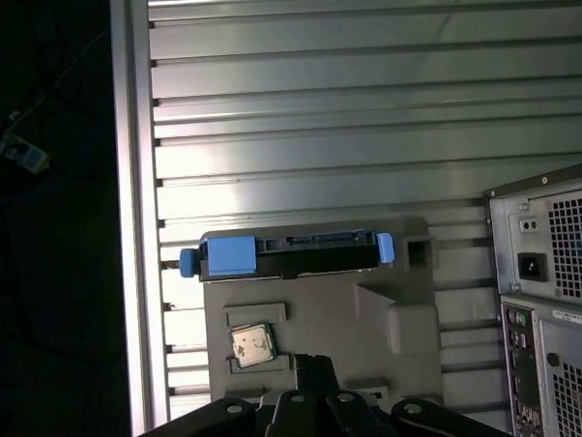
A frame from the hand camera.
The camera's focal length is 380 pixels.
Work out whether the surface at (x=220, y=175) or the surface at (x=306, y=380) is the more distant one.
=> the surface at (x=220, y=175)
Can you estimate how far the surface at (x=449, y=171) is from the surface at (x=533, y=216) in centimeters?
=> about 8.5 cm
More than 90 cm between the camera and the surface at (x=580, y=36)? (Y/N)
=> N
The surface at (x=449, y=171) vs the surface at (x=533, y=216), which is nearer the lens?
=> the surface at (x=533, y=216)
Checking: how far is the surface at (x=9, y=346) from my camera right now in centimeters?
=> about 111.5 cm
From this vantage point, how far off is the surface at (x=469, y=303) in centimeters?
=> about 37.0 cm
